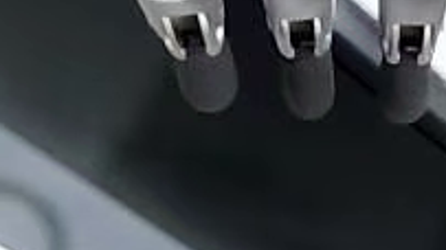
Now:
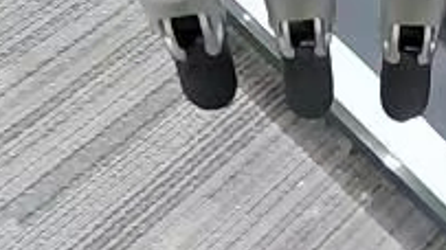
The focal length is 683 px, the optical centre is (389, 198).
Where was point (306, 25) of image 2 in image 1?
on the gripper
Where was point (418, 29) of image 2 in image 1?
on the gripper
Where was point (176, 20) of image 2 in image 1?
on the gripper
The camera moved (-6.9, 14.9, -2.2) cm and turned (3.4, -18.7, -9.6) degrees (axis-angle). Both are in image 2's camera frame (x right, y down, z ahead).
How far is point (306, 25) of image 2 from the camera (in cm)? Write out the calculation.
Match in image 1: it moves with the camera, so can't triangulate
Depth ≈ 17.6 cm
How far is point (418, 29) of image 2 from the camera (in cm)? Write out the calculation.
Match in image 1: it moves with the camera, so can't triangulate
Depth ≈ 15.7 cm
